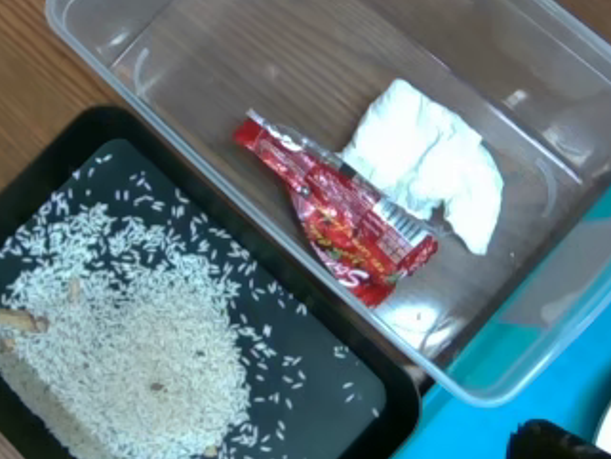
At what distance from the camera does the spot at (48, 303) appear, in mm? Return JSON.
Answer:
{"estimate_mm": 386}
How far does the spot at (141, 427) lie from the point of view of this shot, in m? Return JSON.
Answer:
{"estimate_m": 0.380}
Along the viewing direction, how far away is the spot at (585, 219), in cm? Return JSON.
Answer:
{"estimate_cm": 40.6}
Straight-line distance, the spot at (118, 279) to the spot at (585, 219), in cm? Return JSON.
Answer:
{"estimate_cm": 29.4}
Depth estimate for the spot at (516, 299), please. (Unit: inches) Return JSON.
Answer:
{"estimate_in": 15.6}
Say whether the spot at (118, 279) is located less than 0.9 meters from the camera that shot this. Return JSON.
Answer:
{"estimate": true}
